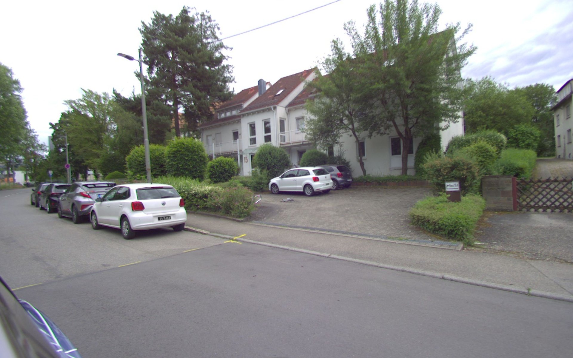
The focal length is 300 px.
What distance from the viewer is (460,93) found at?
47.9ft

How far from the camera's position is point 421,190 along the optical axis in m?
7.76

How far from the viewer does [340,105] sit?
61.9 ft

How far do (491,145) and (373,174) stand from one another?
185 inches

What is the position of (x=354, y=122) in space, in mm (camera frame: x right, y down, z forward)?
(4402, -3278, 17949)

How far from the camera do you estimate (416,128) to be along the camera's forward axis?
60.1ft

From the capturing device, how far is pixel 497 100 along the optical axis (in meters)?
36.0

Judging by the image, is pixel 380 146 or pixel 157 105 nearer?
pixel 380 146

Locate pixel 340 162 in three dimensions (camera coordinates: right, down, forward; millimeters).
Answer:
(3336, -855, 16969)

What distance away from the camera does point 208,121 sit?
3282 centimetres

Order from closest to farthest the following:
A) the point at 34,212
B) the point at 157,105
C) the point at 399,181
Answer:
the point at 34,212 < the point at 399,181 < the point at 157,105

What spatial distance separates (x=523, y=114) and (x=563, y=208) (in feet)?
120

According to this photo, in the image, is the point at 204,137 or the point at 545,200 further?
the point at 204,137

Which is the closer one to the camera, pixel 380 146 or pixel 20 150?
pixel 380 146

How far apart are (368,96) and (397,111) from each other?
2.56 m

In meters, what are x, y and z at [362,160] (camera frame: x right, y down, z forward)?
(4.98, -1.03, 18.49)

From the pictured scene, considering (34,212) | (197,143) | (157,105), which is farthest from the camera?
(157,105)

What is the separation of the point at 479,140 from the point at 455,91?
23.1 feet

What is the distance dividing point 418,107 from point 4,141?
52.4m

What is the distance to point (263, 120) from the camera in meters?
25.9

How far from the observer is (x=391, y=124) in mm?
19384

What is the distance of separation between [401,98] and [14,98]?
167ft

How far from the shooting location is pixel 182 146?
1612 cm
